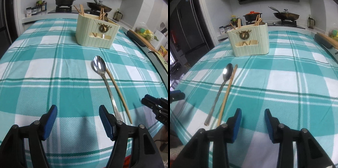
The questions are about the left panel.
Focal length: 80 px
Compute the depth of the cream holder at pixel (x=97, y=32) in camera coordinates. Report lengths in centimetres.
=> 25.8 centimetres.
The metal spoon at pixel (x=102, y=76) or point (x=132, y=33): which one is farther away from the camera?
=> Point (x=132, y=33).
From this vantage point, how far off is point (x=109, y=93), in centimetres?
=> 20.1 centimetres.
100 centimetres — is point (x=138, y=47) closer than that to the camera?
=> Yes.
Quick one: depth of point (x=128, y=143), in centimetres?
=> 13.3 centimetres.
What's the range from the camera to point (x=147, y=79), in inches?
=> 11.4 inches.
